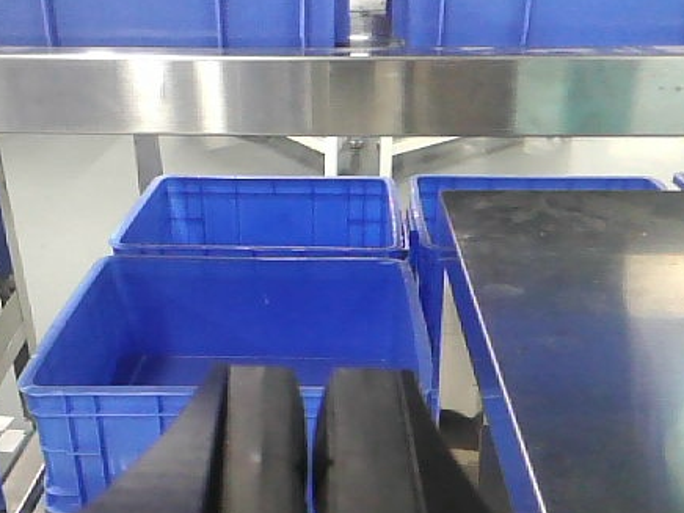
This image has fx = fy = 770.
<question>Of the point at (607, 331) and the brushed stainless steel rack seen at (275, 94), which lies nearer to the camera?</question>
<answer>The point at (607, 331).</answer>
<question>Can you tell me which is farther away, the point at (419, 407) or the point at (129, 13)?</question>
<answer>The point at (129, 13).</answer>
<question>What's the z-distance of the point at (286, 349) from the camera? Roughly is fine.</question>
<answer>Around 1122 millimeters.</answer>
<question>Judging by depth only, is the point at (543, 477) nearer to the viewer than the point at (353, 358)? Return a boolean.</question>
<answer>True</answer>
